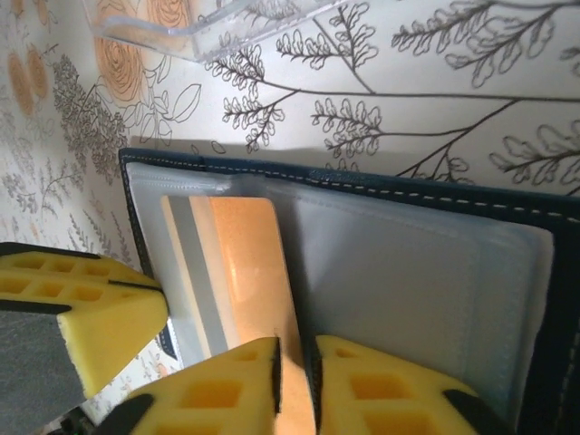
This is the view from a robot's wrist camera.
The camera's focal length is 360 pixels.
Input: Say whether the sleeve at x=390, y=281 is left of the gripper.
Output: Nope.
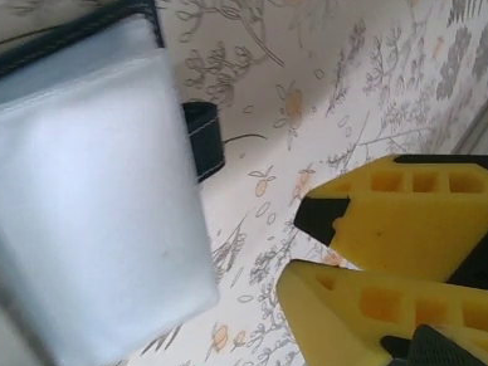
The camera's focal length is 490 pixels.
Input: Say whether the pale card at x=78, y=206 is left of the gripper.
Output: Yep.
